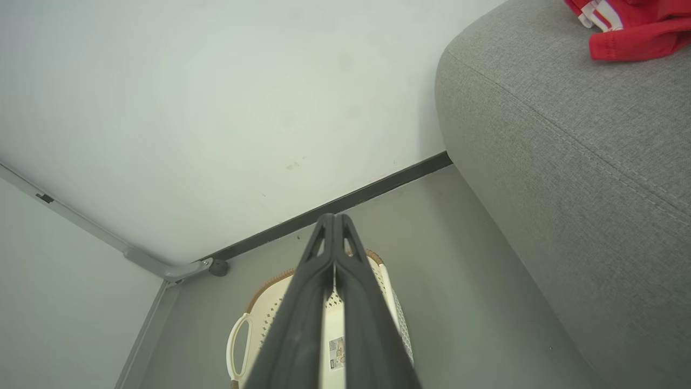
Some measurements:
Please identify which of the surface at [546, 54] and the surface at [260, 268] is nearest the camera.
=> the surface at [546, 54]
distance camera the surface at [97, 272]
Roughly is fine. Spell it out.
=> seventy-six centimetres
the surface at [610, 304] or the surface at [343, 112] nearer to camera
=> the surface at [610, 304]
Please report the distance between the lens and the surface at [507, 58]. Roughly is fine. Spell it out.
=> thirty-one centimetres
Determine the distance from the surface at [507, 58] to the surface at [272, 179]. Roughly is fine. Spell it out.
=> fifty-eight centimetres
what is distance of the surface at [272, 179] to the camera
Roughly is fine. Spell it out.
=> seventy-three centimetres
